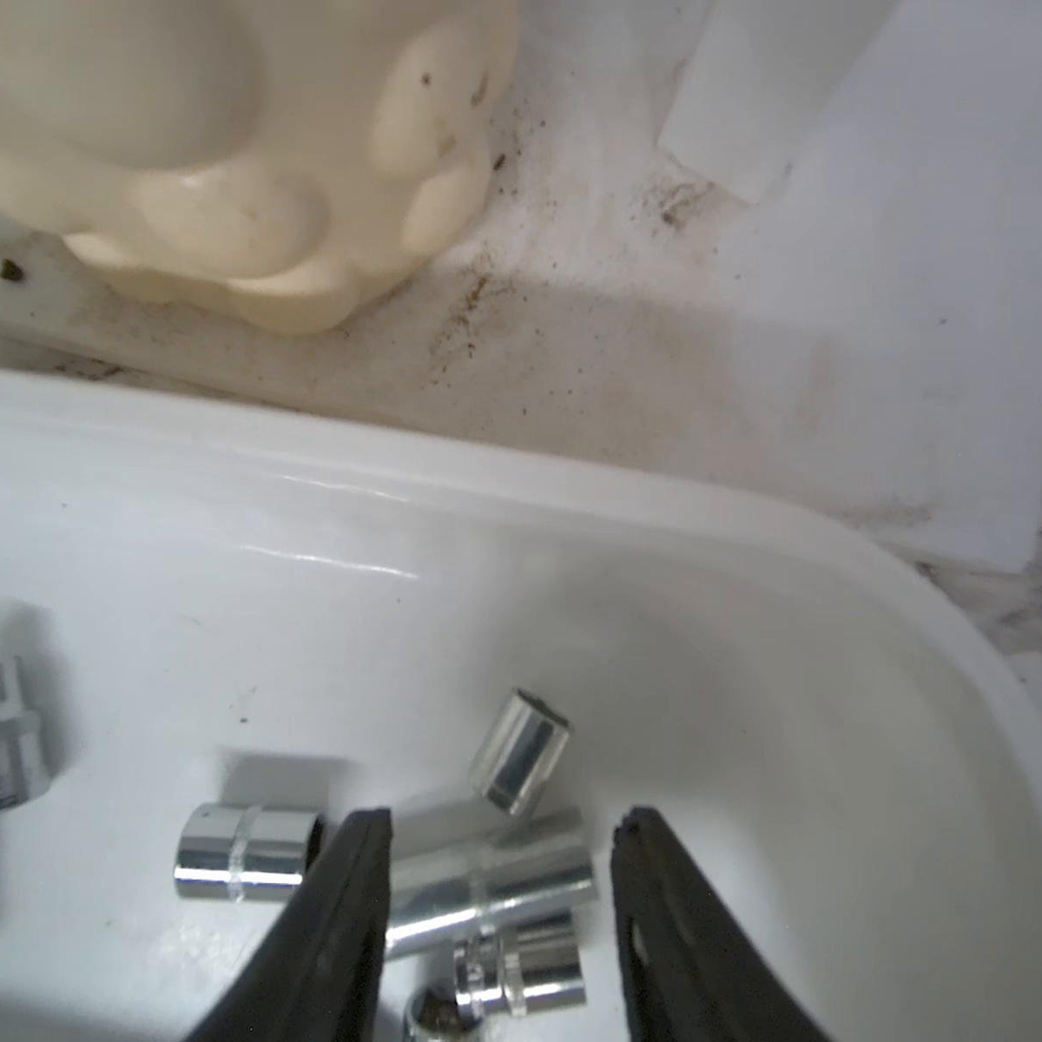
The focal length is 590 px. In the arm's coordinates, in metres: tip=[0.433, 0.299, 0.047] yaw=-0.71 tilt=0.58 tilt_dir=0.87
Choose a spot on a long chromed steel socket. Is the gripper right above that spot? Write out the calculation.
Long chromed steel socket: at (503, 877)
Where the gripper would land: (489, 793)
Offset right in the picture: about 0.003 m
Offset up in the picture: about -0.014 m
Picture right, in the arm's axes = (cos(yaw), sin(yaw)) = (cos(-0.71), sin(-0.71)) = (0.758, -0.652)
Picture up, in the arm's axes = (-sin(yaw), cos(yaw)) = (0.652, 0.758)
Move = offset right * picture right + offset up * picture up = 0.003 * (0.758, -0.652) + (-0.014) * (0.652, 0.758) = (-0.007, -0.013) m
New position = tip + move = (0.433, 0.299) + (-0.007, -0.013) = (0.426, 0.286) m
Distance to move = sqrt((-0.007)^2 + (-0.013)^2) = 0.015 m
Lined up (within 0.02 m)? 0.015 < 0.02, so yes
